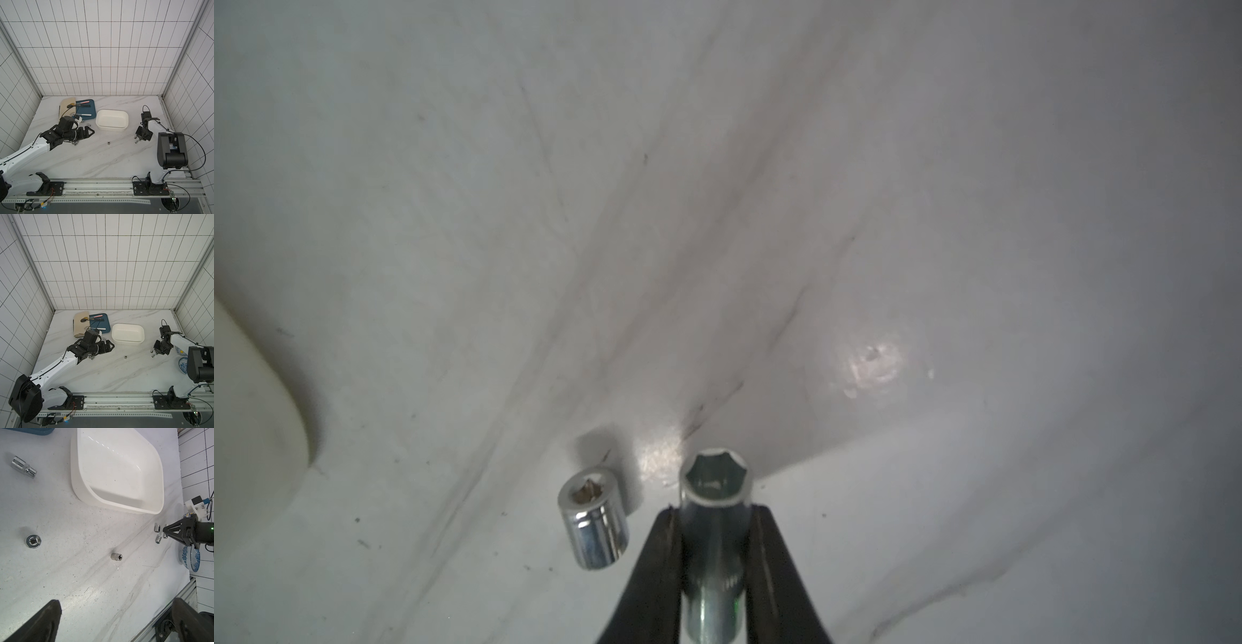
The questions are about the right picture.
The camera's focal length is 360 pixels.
Prompt: camera to the shorter socket at x=590, y=524 distance pls
Response: around 9.9 cm

Prompt: How wide is the shorter socket at x=590, y=524, so I know how far to open the claw?
Response: around 1.6 cm

Prompt: Say the depth of the chrome socket at x=713, y=551.
Response: around 8.0 cm

